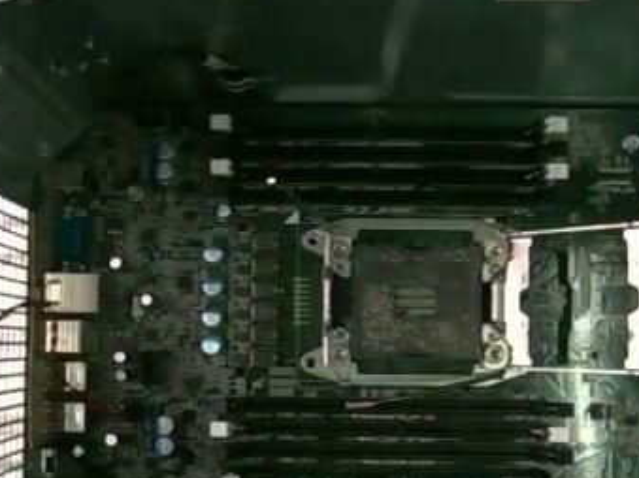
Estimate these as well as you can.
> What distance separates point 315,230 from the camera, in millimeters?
Estimated at 344 millimeters.
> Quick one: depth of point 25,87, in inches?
Looks like 9.6 inches.
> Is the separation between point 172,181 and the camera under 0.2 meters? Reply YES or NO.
NO
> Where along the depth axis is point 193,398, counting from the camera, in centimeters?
Looks like 33.3 centimeters.
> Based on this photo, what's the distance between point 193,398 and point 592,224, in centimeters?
19.9 centimeters
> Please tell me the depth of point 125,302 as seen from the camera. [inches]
About 13.3 inches.
